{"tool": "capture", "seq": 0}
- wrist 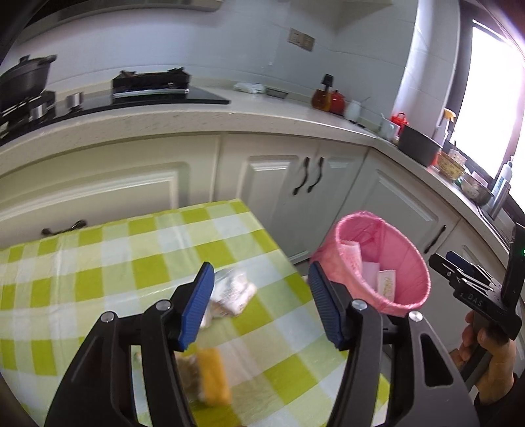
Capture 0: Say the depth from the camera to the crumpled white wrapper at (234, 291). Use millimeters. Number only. 238
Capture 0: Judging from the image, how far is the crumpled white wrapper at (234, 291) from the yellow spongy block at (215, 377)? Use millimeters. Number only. 113
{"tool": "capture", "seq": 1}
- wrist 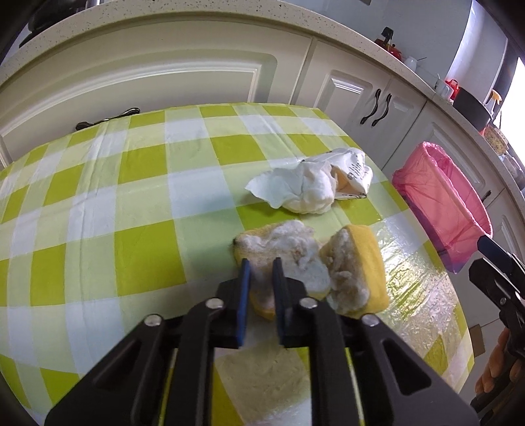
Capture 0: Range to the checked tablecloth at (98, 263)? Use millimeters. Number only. 248
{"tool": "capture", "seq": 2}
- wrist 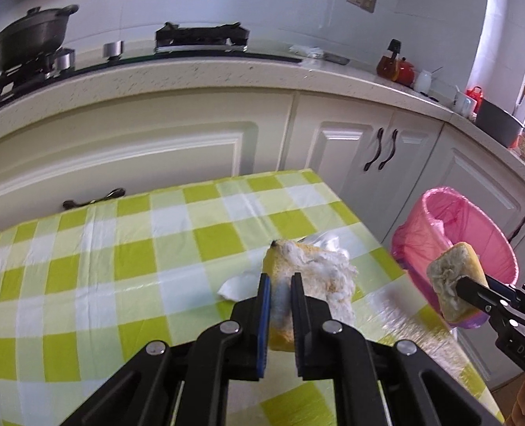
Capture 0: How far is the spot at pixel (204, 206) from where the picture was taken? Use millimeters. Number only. 423
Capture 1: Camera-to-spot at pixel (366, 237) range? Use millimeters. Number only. 127
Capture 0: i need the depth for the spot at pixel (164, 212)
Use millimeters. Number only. 381
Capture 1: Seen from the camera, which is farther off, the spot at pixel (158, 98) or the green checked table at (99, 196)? spot at pixel (158, 98)
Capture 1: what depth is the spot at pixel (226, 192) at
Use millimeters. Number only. 191
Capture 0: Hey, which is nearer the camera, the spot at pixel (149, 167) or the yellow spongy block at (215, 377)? yellow spongy block at (215, 377)
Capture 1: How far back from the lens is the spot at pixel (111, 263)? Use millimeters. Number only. 125
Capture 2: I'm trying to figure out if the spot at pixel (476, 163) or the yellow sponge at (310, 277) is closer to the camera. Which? yellow sponge at (310, 277)
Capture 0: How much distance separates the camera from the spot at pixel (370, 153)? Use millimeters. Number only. 684
